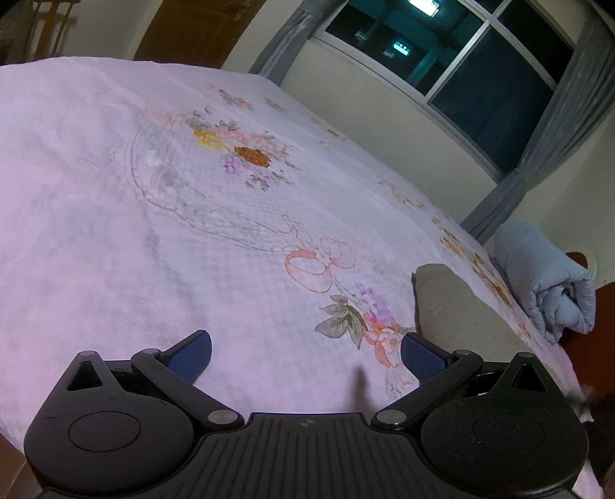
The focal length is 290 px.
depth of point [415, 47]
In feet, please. 4.3 feet or so.
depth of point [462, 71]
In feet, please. 4.3 feet or so.
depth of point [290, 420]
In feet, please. 0.2 feet or so.
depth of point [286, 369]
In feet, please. 0.5 feet or so.
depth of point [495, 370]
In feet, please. 0.3 feet or so.
